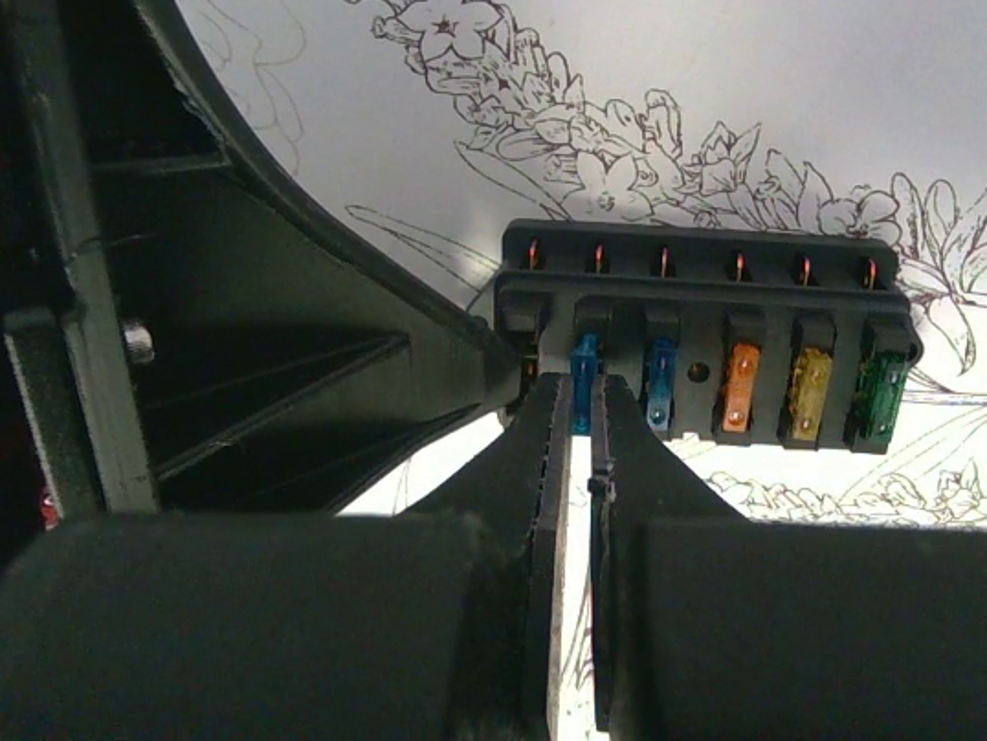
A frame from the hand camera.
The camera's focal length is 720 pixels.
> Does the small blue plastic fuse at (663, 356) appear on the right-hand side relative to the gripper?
Yes.
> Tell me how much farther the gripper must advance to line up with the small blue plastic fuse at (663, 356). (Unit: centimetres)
Something like 0.8 centimeters.
